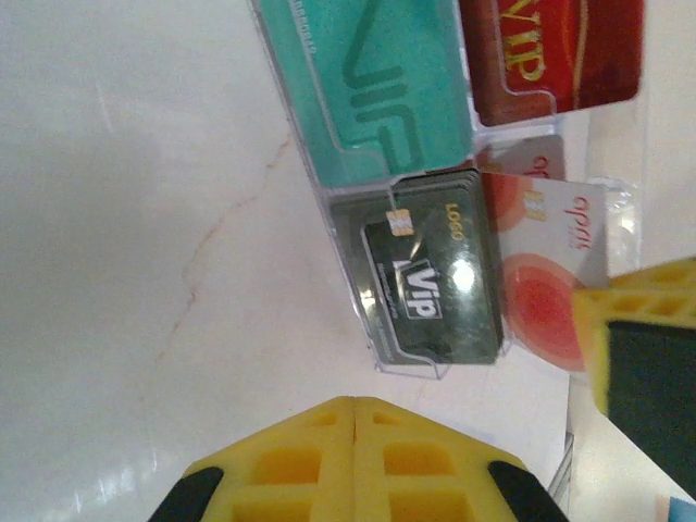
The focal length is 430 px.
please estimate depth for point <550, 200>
approximately 148 millimeters
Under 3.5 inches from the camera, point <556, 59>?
no
